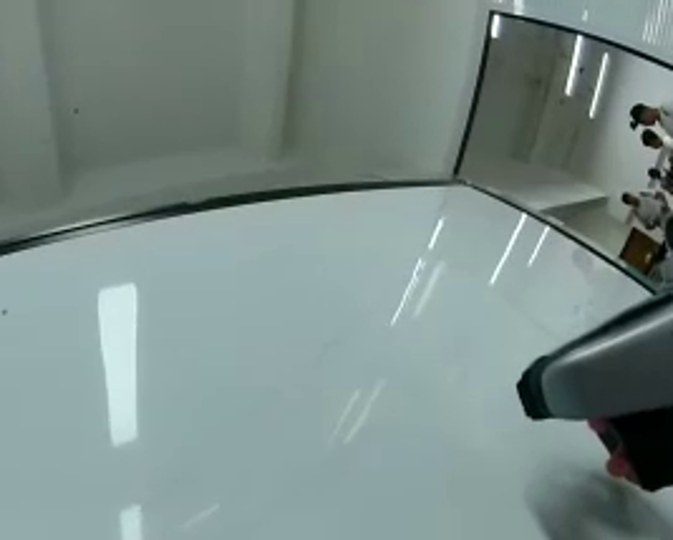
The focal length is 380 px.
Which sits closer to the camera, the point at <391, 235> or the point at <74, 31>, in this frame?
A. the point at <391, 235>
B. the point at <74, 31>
A
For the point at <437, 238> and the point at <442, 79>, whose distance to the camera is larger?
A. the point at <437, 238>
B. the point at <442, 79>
B
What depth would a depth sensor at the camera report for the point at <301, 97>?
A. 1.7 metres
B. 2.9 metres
B
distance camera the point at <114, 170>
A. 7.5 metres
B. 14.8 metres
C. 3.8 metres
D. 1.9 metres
D
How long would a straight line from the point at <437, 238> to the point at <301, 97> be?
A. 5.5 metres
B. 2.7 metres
B
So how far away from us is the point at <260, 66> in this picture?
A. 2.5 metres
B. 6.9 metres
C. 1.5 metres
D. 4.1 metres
A
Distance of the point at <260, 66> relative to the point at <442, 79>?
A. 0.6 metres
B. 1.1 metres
B
